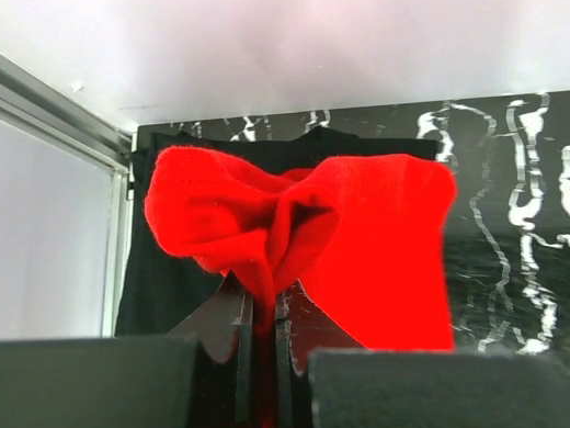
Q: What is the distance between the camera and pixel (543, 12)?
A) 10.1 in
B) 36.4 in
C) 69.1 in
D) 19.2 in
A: A)
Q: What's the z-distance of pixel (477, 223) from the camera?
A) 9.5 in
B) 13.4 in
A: B)
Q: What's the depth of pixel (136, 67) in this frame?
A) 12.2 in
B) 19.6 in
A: A)
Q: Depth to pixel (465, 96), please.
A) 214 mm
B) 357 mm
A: B)
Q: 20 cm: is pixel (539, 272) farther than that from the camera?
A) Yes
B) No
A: A)
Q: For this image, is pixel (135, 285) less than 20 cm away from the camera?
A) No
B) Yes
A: A)
